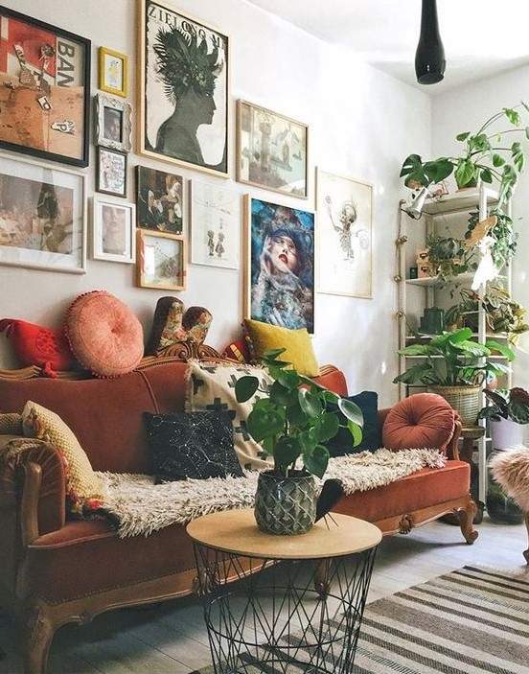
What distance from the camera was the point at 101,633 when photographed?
85.3 inches

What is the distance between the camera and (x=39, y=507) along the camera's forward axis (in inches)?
71.9

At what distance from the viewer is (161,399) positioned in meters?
2.85

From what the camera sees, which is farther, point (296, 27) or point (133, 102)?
point (296, 27)

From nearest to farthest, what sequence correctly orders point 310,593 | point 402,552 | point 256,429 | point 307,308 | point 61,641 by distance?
point 256,429, point 61,641, point 310,593, point 402,552, point 307,308

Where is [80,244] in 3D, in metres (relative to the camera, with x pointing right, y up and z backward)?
(-0.80, 0.40, -2.79)

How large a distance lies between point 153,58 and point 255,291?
126cm

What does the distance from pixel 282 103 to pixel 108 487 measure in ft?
8.03

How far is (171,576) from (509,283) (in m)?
3.14

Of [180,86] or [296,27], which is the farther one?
[296,27]

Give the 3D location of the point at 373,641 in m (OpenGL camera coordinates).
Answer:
(0.35, -0.99, -2.10)

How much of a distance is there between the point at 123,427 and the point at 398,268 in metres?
2.55

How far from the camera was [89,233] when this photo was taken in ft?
9.26

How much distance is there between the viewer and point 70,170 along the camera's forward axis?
277 centimetres

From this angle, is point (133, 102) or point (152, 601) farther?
point (133, 102)

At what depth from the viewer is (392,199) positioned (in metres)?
4.48

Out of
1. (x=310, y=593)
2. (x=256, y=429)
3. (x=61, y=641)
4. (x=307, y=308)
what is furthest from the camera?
(x=307, y=308)

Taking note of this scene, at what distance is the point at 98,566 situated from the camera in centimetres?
185

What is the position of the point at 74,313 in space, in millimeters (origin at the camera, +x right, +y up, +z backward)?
(-782, 98, -2654)

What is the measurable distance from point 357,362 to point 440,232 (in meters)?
1.25

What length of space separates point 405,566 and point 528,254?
235cm

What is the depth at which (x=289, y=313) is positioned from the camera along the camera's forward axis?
3.66 metres

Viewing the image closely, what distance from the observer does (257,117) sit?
354 cm
